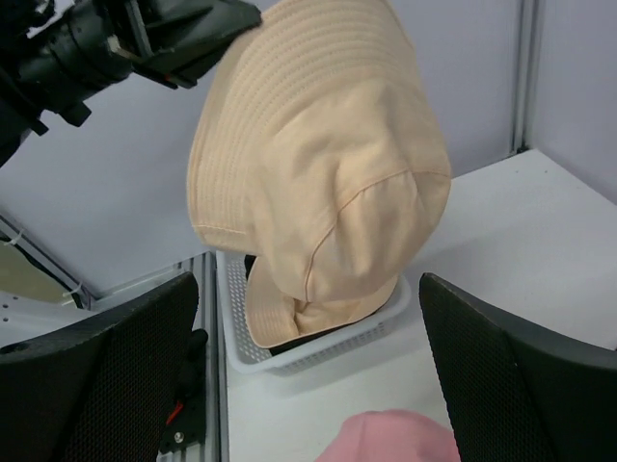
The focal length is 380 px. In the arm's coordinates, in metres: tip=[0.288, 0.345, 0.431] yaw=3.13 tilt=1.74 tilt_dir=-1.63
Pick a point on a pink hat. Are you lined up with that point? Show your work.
Pink hat: at (392, 435)
Going straight down, the gripper lands at: (378, 446)
Error right in the picture ≈ 0.012 m
Error up in the picture ≈ 0.006 m
Picture right, in the arm's axes = (cos(yaw), sin(yaw)) = (cos(3.13), sin(3.13)) = (-1.000, 0.012)
Picture up, in the arm's axes = (-sin(yaw), cos(yaw)) = (-0.012, -1.000)
Move = error right × picture right + error up × picture up = 0.012 × (-1.000, 0.012) + 0.006 × (-0.012, -1.000) = (-0.012, -0.006) m
Goal = tip + move = (0.288, 0.345) + (-0.012, -0.006) = (0.276, 0.339) m
Length of the move = √((-0.012)² + (-0.006)²) = 0.013 m
Lined up (within 0.02 m)? 0.013 < 0.02, so yes
